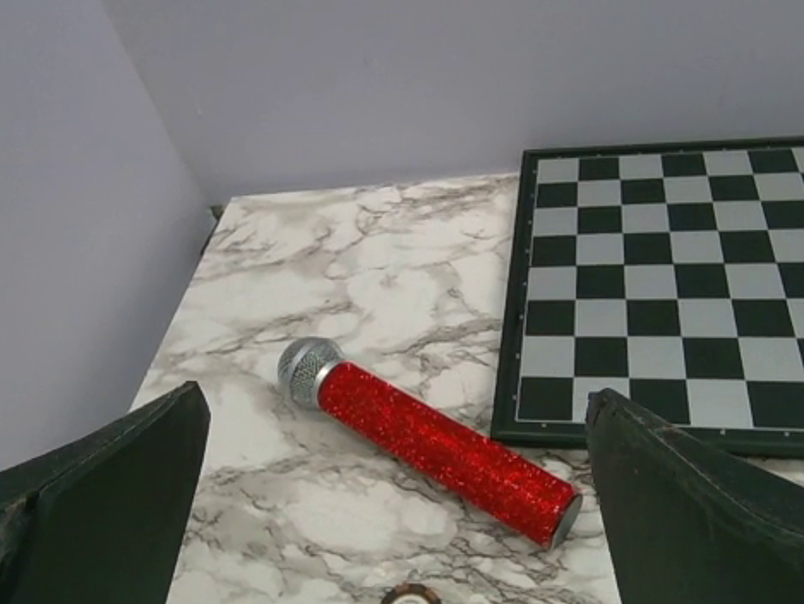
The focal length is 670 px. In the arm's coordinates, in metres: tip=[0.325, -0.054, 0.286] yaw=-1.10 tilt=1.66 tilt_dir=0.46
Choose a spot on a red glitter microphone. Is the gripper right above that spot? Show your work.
Red glitter microphone: at (534, 501)
Going straight down, the gripper lands: below the picture
Error right in the picture ≈ 0.032 m
Error up in the picture ≈ 0.104 m
Picture right, in the arm's axes = (cos(yaw), sin(yaw)) = (cos(-1.10), sin(-1.10)) = (0.454, -0.891)
Picture up, in the arm's axes = (-sin(yaw), cos(yaw)) = (0.891, 0.454)
Move = error right · picture right + error up · picture up = 0.032 · (0.454, -0.891) + 0.104 · (0.891, 0.454) = (0.107, 0.019) m
Goal = tip + move = (0.325, -0.054) + (0.107, 0.019) = (0.432, -0.035) m
Distance to move = √(0.107² + 0.019²) = 0.109 m
Lined up (within 0.02 m)? 0.109 ≥ 0.02, so no
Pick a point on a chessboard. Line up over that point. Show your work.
Chessboard: at (763, 290)
Going straight down, the gripper lands: below the picture
Error right in the picture ≈ 0.210 m
Error up in the picture ≈ 0.253 m
Picture right, in the arm's axes = (cos(yaw), sin(yaw)) = (cos(-1.10), sin(-1.10)) = (0.454, -0.891)
Picture up, in the arm's axes = (-sin(yaw), cos(yaw)) = (0.891, 0.454)
Move = error right · picture right + error up · picture up = 0.210 · (0.454, -0.891) + 0.253 · (0.891, 0.454) = (0.321, -0.072) m
Goal = tip + move = (0.325, -0.054) + (0.321, -0.072) = (0.646, -0.126) m
Distance to move = √(0.321² + (-0.072)²) = 0.329 m
Lined up before the move (within 0.02 m)? 0.329 ≥ 0.02, so no
